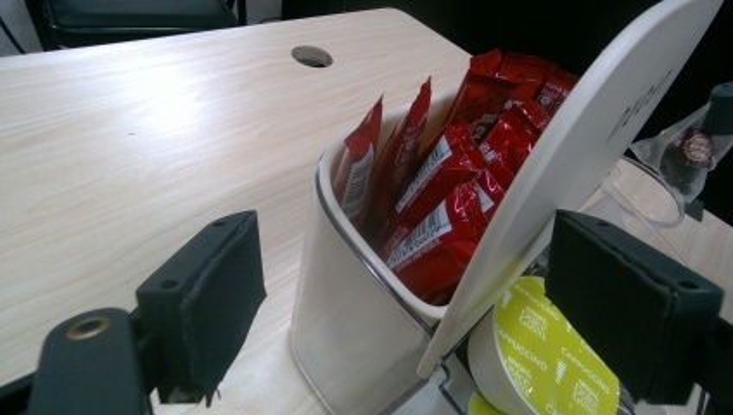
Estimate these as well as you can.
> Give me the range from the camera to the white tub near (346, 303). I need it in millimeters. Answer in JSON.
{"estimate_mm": 133}
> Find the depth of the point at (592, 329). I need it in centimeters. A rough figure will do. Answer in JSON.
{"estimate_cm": 8}
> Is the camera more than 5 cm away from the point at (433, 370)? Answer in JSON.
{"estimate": true}
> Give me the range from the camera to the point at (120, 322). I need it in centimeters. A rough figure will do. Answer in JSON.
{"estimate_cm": 6}
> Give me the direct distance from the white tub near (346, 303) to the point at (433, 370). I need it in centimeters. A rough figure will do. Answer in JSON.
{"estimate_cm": 4}
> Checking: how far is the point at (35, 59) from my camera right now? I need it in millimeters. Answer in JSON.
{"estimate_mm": 326}
